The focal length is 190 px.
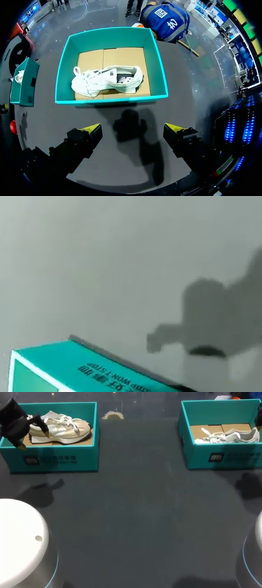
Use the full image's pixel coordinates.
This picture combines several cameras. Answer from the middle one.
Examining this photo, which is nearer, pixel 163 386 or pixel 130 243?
pixel 163 386

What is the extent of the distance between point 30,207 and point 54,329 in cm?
35.3

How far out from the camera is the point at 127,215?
347 millimetres

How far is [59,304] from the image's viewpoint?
0.367m

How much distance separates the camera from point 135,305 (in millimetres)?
318

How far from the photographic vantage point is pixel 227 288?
0.906 ft

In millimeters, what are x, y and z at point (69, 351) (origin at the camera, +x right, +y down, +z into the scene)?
(-101, 90, 294)

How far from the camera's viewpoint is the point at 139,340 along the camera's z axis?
0.308 m

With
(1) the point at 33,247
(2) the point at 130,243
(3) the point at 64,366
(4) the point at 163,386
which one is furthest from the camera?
(1) the point at 33,247

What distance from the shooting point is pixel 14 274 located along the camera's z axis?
428 mm

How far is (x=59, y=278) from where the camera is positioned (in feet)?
1.231

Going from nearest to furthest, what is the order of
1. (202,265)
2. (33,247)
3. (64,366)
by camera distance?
1. (64,366)
2. (202,265)
3. (33,247)

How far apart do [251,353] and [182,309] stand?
132 millimetres

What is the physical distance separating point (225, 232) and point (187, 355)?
8.51 inches

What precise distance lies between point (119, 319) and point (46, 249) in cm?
23.5

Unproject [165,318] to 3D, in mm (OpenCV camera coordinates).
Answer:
(54, 38, 300)

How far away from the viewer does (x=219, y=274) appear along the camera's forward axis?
0.929 ft

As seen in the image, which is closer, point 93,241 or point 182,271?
point 182,271

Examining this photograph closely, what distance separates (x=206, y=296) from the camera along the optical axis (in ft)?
0.935

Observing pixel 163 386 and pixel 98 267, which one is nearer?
pixel 163 386

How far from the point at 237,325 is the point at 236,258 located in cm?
10.8

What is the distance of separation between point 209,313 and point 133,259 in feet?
0.502

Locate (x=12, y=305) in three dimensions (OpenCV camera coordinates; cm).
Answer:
(-29.4, 1.3, 41.7)
